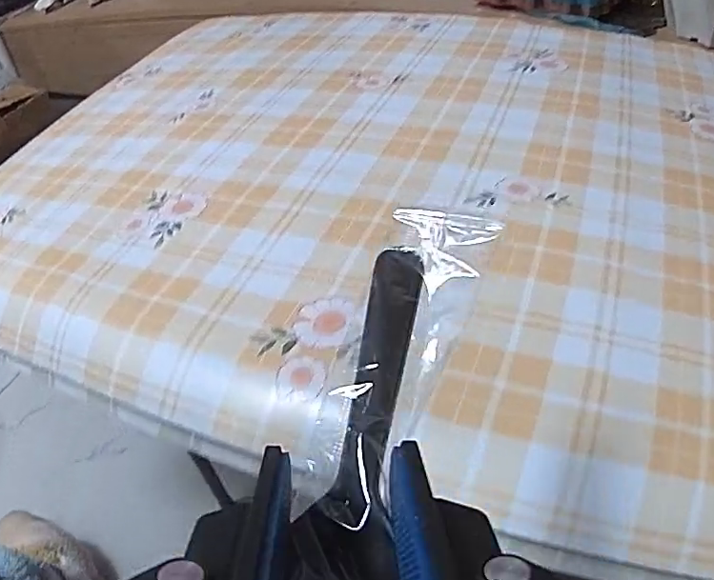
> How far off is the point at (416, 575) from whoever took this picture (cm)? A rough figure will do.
Approximately 8 cm.
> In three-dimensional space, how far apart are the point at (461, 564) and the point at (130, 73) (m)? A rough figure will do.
It's about 0.74 m.
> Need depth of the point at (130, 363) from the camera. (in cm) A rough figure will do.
About 32 cm from the camera.
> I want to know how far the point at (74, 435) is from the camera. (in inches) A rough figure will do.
35 in or so.
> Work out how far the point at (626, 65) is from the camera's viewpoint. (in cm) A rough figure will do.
It's about 53 cm away.
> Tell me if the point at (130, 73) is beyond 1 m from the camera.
no
